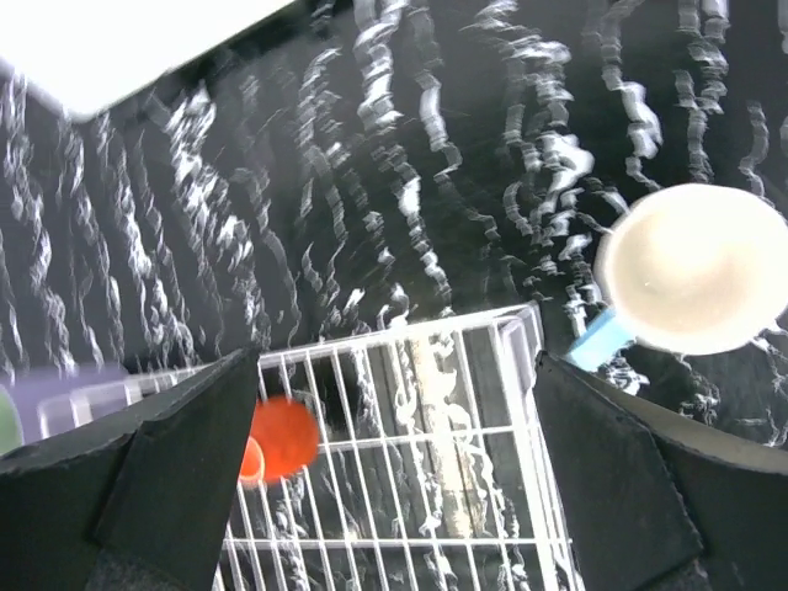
Gripper needs to go left or right to reach the cup at (691, 273)?
For the cup at (691, 273), it's right.
Camera-to-cup at (691, 273) range (m)?
Approximately 0.239 meters.
